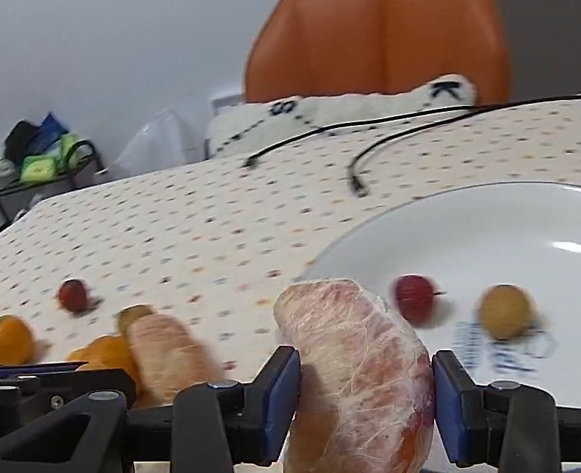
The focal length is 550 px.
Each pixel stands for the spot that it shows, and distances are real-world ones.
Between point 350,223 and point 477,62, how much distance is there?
485mm

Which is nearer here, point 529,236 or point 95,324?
point 529,236

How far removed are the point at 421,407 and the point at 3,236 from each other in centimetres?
61.3

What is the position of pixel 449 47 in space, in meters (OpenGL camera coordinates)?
(0.248, 0.302, -0.813)

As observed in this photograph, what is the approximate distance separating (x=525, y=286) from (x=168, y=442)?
0.783ft

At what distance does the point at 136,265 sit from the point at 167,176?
196 millimetres

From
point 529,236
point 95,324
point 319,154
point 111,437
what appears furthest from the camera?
point 319,154

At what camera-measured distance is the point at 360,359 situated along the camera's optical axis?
0.13m

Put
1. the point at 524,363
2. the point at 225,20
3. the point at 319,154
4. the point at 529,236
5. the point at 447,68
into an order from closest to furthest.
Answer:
the point at 524,363 < the point at 529,236 < the point at 319,154 < the point at 447,68 < the point at 225,20

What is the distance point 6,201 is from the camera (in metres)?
2.09

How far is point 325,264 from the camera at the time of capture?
0.30 m

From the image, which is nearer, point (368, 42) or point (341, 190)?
point (341, 190)

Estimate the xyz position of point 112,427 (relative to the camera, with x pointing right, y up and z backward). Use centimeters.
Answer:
(-2.9, -3.0, -8.1)

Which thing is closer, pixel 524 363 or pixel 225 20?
pixel 524 363

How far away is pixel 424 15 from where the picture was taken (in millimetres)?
834

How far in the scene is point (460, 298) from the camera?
0.944 feet

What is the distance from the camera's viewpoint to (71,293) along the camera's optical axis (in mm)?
389

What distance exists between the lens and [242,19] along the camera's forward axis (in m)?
1.72

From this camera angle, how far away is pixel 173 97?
189.2cm

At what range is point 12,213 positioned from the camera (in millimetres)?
2107

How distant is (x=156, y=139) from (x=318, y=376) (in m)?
1.68

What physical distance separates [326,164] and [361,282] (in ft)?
0.79

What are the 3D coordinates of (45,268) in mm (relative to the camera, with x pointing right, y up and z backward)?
(-235, -31, -487)
